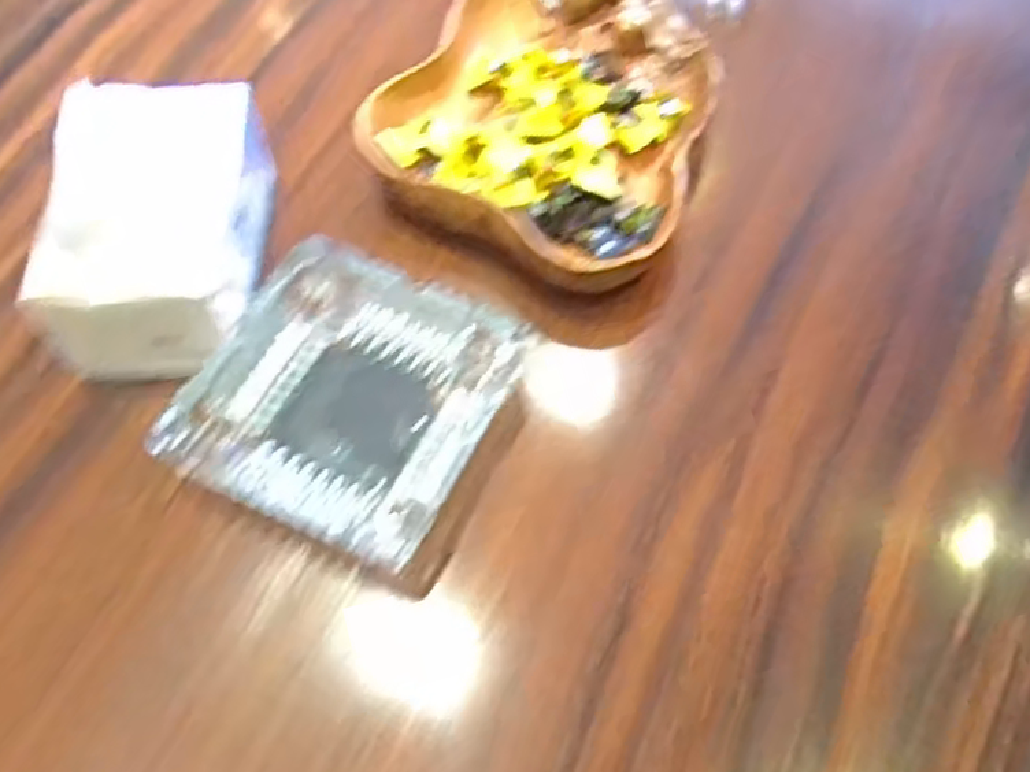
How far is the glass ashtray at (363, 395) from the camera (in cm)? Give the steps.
Opposite edges: (180, 387), (460, 535)
Actual size: about 17.3 cm
Size in the image = sqrt((460 - 180)^2 + (535 - 387)^2) = 317 px
Focal length: about 950 px
Distance from the camera = focal length * actual size / size in the image = 950 * 17.3 / 317 = 51.8 cm
